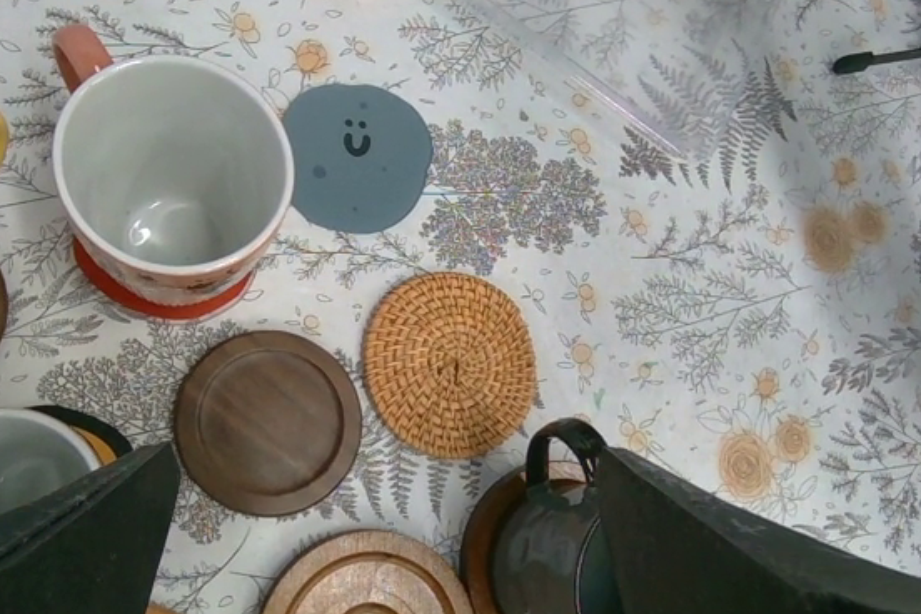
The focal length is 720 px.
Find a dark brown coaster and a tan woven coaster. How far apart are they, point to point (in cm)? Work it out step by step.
Dark brown coaster: pixel (267, 421), depth ~ 34.6 cm
Tan woven coaster: pixel (451, 364), depth ~ 37.8 cm
Offset across the image ~ 9.5 cm
Depth offset = 37.8 - 34.6 = 3.2 cm
Straight-line distance = sqrt(offset across the image**2 + depth offset**2) = sqrt(9.5**2 + 3.2**2) = 10.0 cm
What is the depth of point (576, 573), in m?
0.29
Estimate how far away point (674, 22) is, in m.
0.47
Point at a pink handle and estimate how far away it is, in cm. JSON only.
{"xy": [79, 54], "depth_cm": 26.5}
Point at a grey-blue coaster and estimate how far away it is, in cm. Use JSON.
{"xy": [357, 156], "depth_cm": 38.5}
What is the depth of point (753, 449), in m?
0.44
